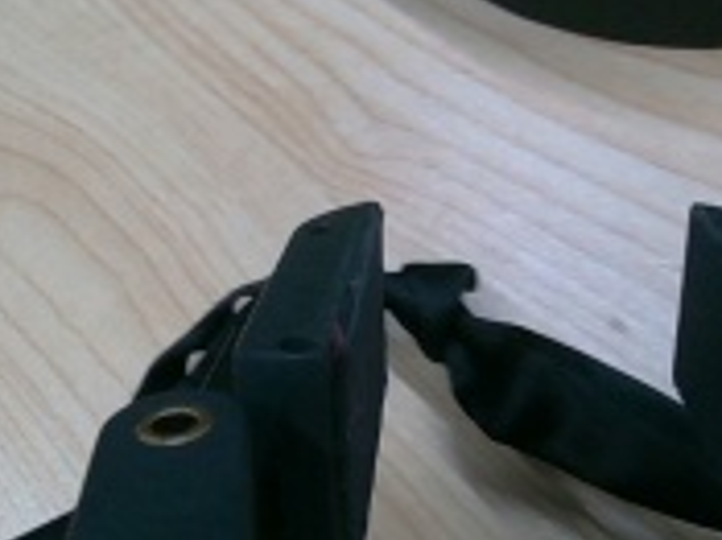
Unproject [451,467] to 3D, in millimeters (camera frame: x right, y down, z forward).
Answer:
(14, 30, 139)

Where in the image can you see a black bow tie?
(559, 406)

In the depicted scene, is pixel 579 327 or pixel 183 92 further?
pixel 183 92

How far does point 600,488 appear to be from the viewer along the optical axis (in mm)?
131

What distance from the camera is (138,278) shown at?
0.17 metres

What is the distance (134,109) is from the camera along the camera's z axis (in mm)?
188

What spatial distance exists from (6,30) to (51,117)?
3.1 cm

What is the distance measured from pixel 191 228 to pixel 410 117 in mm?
47

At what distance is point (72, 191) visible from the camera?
18.0 cm

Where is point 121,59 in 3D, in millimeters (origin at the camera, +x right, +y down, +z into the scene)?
(-50, -45, 196)

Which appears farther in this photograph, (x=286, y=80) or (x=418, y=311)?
(x=286, y=80)

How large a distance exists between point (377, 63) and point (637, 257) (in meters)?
0.07

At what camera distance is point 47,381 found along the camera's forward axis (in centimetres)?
15.9

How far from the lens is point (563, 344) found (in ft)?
0.45

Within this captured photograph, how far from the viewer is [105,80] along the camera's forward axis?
19.4cm

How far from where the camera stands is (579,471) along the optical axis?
0.427 ft
